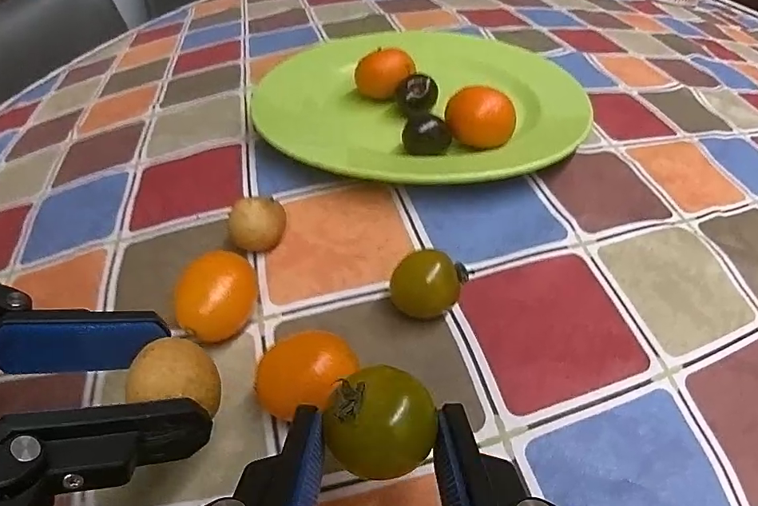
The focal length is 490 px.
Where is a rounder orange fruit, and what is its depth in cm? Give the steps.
Position in the image: (302, 368)
Edges: (265, 408), (338, 335)
Apparent size = √((338 - 265)² + (408 - 335)²) = 103 px
Real size ≈ 3.4 cm
Distance = focal length × real size / apparent size = 490 × 3.4 / 103 = 16.2 cm
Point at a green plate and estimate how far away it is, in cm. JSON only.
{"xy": [311, 111], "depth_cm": 30.5}
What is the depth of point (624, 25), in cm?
48.1
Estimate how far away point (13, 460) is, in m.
0.073
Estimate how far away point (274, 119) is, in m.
0.279
